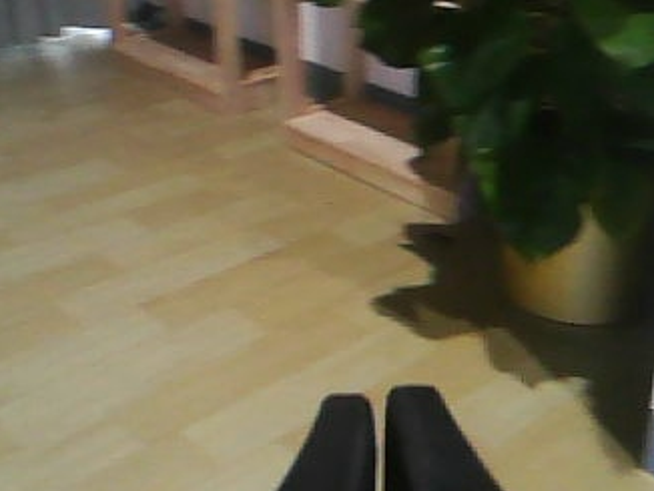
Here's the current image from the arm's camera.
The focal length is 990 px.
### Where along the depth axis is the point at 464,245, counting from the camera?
Close to 7.1 feet.

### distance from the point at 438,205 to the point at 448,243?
About 0.5 feet, straight-line.

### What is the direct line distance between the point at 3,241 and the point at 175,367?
My estimate is 2.1 feet.

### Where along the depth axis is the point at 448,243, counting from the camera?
I'd estimate 7.1 feet.

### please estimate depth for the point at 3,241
Somewhere near 7.1 feet.

